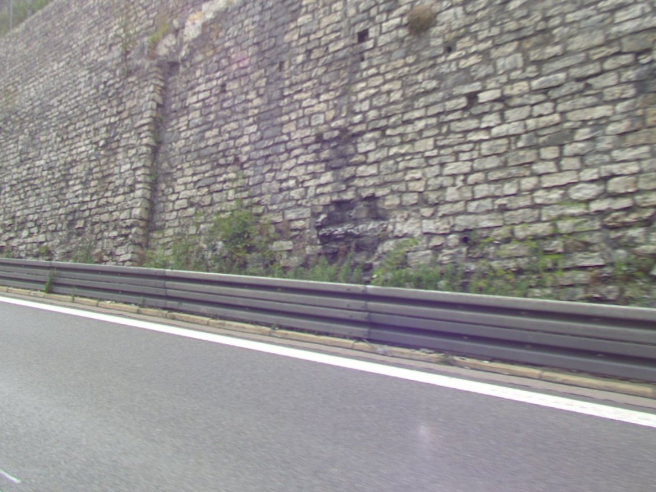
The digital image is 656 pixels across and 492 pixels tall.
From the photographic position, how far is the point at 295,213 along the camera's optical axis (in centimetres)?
909

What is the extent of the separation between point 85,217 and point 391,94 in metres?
7.57

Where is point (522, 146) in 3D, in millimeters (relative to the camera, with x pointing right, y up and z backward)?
(2369, 1185, -7141)

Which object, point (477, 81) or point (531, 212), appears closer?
point (531, 212)

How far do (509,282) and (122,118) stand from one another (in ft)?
29.9

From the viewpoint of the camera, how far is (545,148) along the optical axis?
693 centimetres

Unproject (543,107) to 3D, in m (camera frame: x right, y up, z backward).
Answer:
(2.60, 1.64, -7.04)

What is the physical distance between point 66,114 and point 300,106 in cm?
768

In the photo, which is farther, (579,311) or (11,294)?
(11,294)

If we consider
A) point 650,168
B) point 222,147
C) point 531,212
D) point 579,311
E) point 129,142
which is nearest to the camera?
point 579,311

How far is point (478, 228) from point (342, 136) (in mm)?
2685

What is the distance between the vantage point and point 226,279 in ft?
27.6

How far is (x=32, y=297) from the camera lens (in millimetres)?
11928

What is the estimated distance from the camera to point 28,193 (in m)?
14.3

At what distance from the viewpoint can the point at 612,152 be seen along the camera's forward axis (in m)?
6.52

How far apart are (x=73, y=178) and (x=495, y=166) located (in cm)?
1000

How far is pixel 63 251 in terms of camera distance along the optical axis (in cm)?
1264

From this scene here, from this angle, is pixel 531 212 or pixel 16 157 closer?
pixel 531 212

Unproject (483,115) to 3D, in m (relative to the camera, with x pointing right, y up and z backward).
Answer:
(2.01, 1.65, -7.52)

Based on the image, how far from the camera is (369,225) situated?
823 cm

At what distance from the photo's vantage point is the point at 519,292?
6909 millimetres

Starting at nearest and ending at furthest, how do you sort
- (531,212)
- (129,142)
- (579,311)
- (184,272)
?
(579,311) < (531,212) < (184,272) < (129,142)

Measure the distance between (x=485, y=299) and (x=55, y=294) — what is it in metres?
9.24
